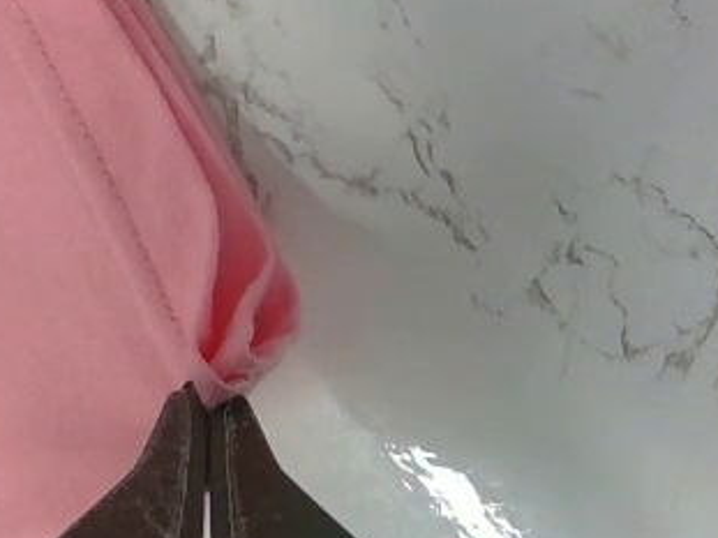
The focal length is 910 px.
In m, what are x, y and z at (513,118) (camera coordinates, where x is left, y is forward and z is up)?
(-0.024, 0.150, 0.024)

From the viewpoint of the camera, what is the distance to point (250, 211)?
0.530 feet

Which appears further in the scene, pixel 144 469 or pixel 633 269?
pixel 633 269

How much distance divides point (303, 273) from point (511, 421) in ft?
0.146

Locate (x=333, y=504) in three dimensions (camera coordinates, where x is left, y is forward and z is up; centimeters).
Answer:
(0.5, 17.4, -4.5)

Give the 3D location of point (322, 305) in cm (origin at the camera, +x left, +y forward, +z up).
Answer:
(0.7, 16.6, -0.7)

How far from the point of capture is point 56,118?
0.169m

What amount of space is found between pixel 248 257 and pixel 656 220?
2.65 inches

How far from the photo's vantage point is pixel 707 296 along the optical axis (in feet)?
0.484

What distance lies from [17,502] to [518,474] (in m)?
0.110

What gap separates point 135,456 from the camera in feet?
0.594

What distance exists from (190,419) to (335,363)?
44mm

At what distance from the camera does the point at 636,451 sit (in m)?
0.155

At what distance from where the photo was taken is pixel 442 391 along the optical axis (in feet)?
0.534

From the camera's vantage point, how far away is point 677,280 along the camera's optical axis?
0.148m

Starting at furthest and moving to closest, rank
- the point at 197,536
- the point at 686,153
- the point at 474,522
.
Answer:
the point at 474,522 → the point at 686,153 → the point at 197,536

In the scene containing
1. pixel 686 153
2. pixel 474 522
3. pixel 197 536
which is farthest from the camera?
pixel 474 522

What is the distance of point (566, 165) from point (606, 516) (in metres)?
0.060

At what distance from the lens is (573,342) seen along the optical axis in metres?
0.155

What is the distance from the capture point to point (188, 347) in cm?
16.2

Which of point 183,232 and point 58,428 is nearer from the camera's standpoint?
point 183,232

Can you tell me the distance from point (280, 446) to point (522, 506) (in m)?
0.046
